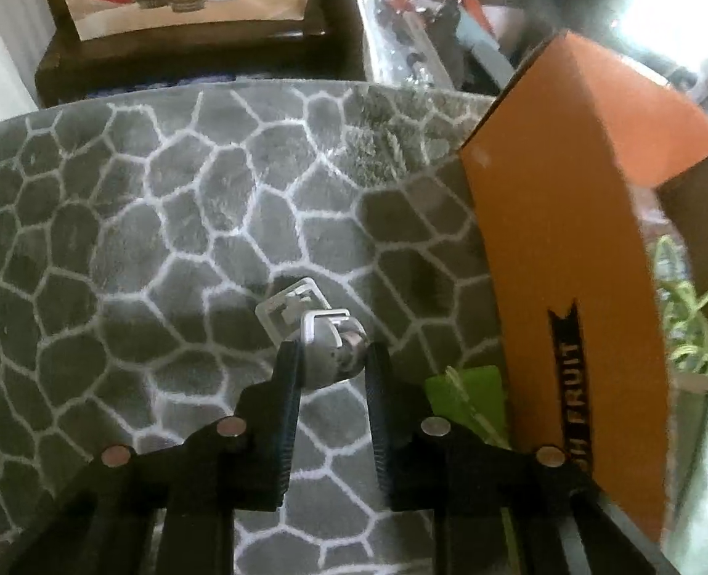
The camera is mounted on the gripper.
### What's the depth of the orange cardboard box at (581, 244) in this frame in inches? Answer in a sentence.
Its depth is about 5 inches.

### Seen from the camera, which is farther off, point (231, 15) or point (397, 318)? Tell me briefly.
Looks like point (231, 15).

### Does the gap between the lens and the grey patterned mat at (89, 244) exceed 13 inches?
No

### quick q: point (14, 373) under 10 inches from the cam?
Yes

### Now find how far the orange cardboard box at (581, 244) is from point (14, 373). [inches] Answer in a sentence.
It comes to 9 inches.

